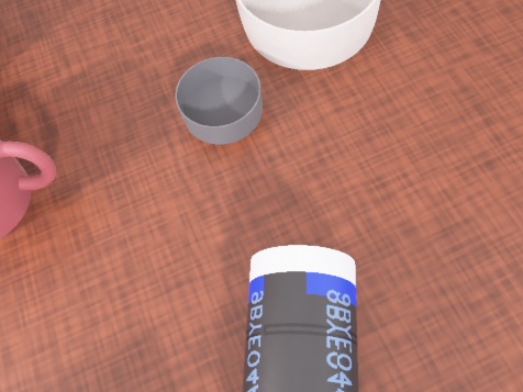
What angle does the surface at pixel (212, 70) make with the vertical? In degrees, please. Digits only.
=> 2
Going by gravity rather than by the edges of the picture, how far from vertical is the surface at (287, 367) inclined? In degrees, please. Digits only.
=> 80
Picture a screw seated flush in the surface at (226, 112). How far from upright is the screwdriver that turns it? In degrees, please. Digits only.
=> 0
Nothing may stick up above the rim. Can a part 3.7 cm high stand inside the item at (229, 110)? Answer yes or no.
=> No
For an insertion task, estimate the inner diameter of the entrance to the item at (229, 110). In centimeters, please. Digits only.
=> 6.2
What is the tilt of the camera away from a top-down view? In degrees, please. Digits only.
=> 25
